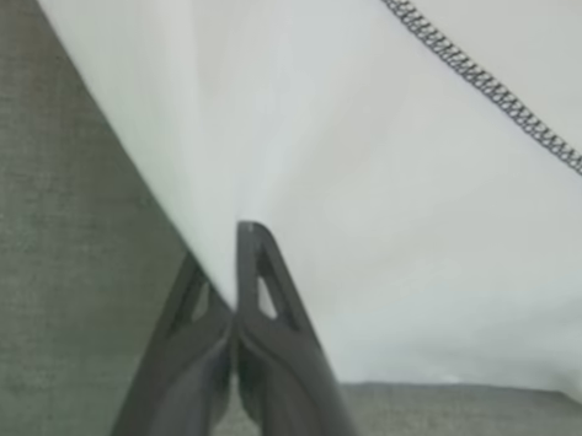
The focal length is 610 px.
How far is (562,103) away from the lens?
0.206 metres

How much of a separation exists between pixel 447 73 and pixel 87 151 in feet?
0.358

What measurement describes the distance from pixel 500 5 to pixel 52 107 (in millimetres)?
155

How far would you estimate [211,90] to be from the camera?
0.460 ft

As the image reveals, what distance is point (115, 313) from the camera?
0.134m

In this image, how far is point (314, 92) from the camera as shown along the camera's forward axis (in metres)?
0.158

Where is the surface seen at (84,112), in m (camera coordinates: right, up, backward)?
(-0.049, 0.025, -0.139)

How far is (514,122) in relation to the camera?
19.1cm

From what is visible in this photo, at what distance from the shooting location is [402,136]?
16.8 centimetres

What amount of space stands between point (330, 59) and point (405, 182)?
3.8cm

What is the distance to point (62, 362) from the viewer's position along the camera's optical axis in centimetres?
12.7

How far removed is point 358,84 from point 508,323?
0.074 m

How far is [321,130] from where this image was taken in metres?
0.155

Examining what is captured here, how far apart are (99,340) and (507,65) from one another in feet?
0.502

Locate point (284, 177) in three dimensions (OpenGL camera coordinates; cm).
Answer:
(-0.2, 1.0, -14.4)

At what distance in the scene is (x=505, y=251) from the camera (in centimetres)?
16.6

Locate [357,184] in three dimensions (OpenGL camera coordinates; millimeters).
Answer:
(16, 8, -154)
